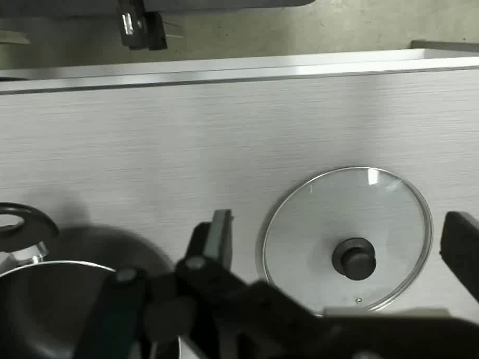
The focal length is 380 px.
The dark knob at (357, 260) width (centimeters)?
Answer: ~5.7 cm
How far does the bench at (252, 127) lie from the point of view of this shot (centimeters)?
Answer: ~48.1 cm
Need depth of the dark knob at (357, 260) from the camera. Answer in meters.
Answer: ~0.504 m
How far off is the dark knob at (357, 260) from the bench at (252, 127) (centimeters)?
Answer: ~22.0 cm
